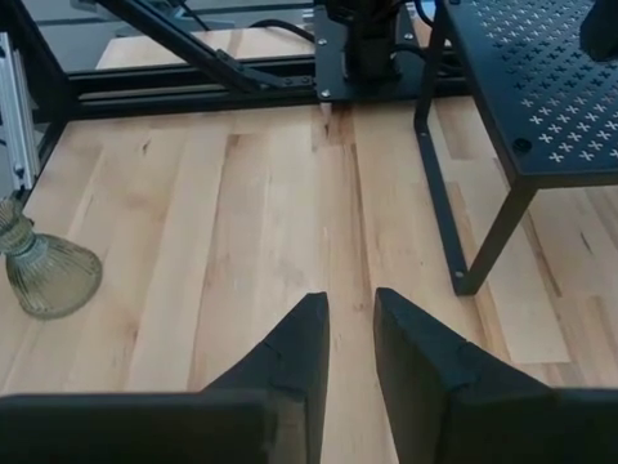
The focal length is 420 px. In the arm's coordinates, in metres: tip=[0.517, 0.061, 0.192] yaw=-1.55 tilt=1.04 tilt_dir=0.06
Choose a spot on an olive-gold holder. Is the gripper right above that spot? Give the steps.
Olive-gold holder: at (35, 263)
Where the gripper would land: (351, 458)
Error right in the picture ~ -0.231 m
Error up in the picture ~ 0.124 m
Picture right, in the arm's axes = (cos(yaw), sin(yaw)) = (cos(-1.55), sin(-1.55)) = (0.021, -1.000)
Picture up, in the arm's axes = (-sin(yaw), cos(yaw)) = (1.000, 0.021)
Move = error right * picture right + error up * picture up = -0.231 * (0.021, -1.000) + 0.124 * (1.000, 0.021) = (0.119, 0.234) m
New position = tip + move = (0.517, 0.061) + (0.119, 0.234) = (0.636, 0.295) m
Length of the move = sqrt(0.119**2 + 0.234**2) = 0.263 m
Lined up (within 0.02 m)? 0.263 >= 0.02, so no
